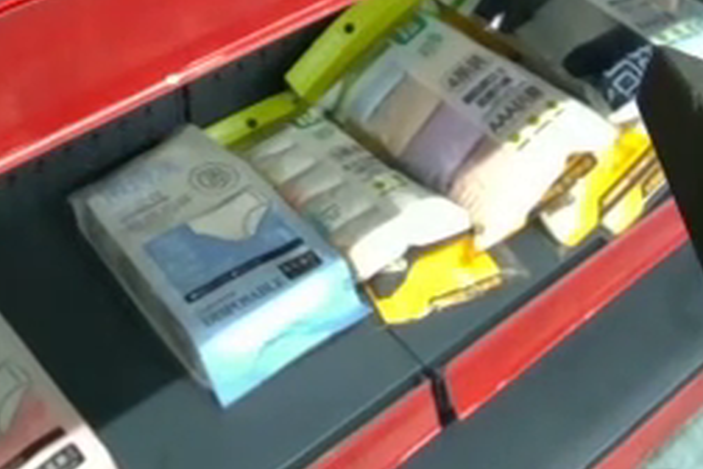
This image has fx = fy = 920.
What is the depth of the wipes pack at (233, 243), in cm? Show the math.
True size ≈ 12.7 cm
Opposite edges: (145, 311), (285, 205)
Size in pixels = sqrt((285 - 145)^2 + (311 - 205)^2) = 176 px
Depth = focal length * true size / size in pixels = 920 * 12.7 / 176 = 66.4 cm
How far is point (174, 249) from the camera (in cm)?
64.6
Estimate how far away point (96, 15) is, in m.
0.247
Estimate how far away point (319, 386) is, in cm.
61.2
